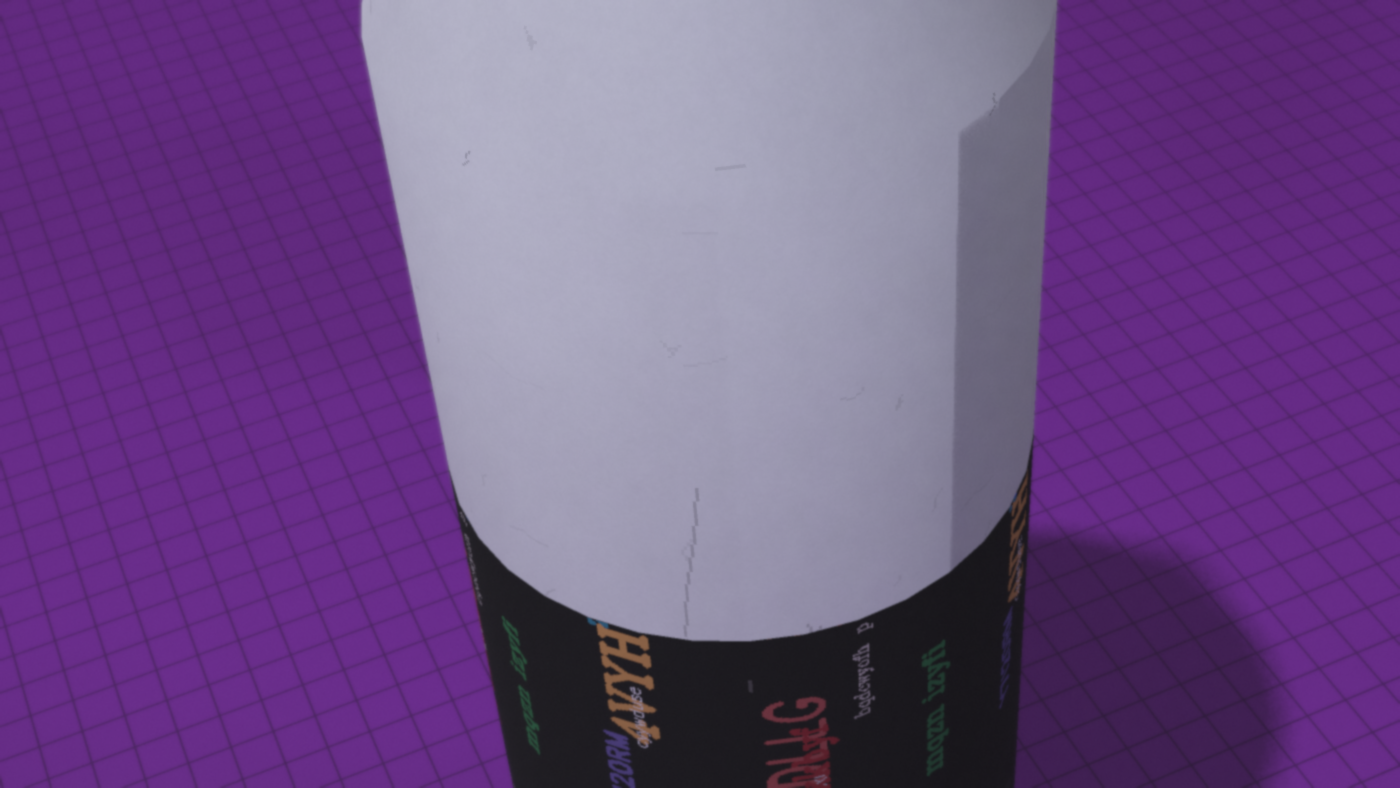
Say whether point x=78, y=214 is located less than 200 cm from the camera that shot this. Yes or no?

Yes.

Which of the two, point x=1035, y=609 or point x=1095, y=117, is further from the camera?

point x=1095, y=117

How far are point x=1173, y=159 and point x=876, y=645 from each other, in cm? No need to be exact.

34

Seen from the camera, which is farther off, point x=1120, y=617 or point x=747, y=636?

point x=1120, y=617

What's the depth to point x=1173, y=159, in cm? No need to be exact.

62

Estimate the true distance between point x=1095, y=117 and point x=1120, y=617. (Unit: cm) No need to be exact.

18

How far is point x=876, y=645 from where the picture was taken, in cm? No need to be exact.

32

